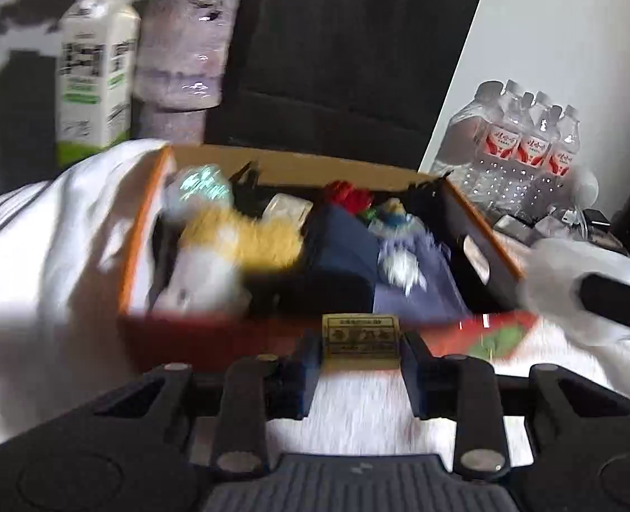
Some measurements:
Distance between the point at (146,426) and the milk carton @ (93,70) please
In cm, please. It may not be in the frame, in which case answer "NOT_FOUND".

approximately 44.5 cm

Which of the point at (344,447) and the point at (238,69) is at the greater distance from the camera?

the point at (238,69)

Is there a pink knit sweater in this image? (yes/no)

no

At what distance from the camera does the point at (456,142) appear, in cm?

approximately 62.4 cm

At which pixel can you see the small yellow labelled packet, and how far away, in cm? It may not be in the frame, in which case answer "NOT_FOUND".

(361,334), 14.8 cm

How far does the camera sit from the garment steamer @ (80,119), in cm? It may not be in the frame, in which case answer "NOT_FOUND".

NOT_FOUND

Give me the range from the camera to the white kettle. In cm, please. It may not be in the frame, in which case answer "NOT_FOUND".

NOT_FOUND

